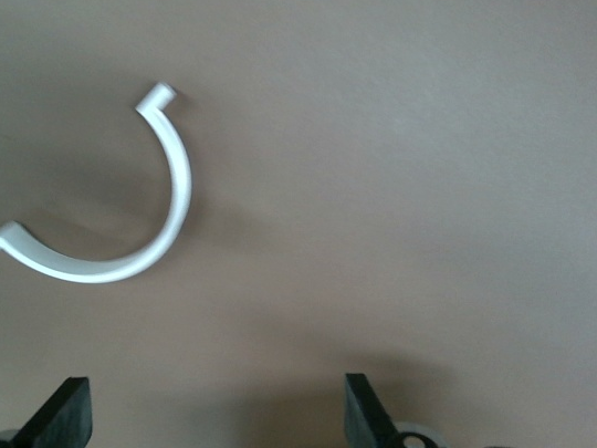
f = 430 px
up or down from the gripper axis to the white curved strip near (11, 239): up
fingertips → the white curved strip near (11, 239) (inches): 9.8
